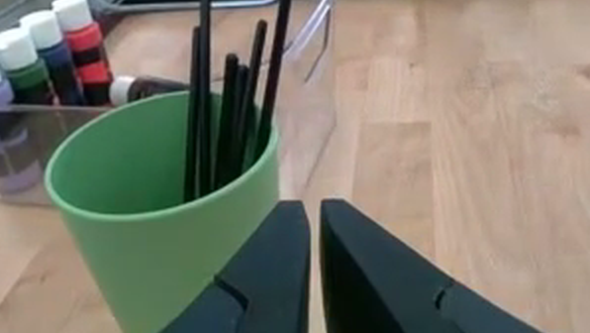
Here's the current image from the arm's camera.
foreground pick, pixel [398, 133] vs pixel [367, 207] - pixel [367, 207]
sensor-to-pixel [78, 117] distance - 37.1cm
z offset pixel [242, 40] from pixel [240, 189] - 40.9cm
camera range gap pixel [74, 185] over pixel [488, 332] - 17.6cm
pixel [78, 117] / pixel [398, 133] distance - 21.6cm
